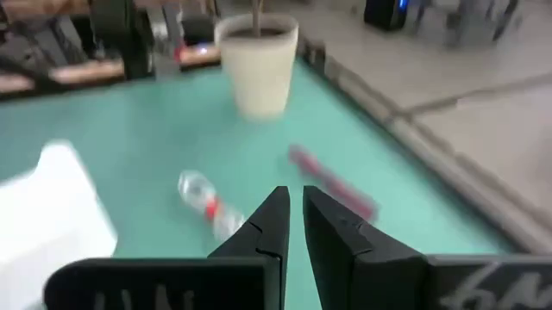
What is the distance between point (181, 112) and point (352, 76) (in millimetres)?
2097

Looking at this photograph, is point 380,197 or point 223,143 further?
point 223,143

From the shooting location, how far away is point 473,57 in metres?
2.58

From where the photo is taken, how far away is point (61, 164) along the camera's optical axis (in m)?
0.34

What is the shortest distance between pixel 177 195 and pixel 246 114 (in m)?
0.20

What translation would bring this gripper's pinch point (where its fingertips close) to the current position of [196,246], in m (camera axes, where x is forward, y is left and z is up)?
(0.208, 0.099, -0.087)

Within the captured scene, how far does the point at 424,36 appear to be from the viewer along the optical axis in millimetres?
2991

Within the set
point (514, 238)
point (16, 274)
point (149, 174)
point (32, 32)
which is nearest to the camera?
point (16, 274)

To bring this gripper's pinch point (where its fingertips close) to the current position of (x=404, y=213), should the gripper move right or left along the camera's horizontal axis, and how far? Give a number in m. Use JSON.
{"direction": "right", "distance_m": 0.149}

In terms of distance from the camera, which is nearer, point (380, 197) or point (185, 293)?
point (185, 293)

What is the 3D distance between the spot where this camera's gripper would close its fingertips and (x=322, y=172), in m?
0.29

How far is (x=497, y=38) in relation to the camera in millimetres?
2883

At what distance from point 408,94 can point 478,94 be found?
0.53 meters

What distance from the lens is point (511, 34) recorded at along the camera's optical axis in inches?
116.43

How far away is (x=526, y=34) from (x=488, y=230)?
381.1 centimetres

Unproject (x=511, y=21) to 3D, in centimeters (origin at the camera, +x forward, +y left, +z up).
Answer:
(308.8, -262.3, 146.2)

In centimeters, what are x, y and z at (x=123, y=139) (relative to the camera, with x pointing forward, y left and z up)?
(46.2, 24.9, 2.3)

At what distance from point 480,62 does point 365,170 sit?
2840mm

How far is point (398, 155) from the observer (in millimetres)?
424

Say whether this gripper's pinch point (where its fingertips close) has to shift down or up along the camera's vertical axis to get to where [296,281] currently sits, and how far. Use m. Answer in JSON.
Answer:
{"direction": "down", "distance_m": 0.112}

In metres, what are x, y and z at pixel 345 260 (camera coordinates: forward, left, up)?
(0.065, -0.016, -0.025)

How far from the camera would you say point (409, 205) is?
35.4cm

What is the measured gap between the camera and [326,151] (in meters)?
0.44

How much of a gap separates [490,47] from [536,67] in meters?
0.48

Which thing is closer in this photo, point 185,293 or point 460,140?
point 185,293

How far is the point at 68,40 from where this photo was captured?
1.46 metres

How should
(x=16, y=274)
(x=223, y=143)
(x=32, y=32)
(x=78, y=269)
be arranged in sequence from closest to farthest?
(x=78, y=269)
(x=16, y=274)
(x=223, y=143)
(x=32, y=32)
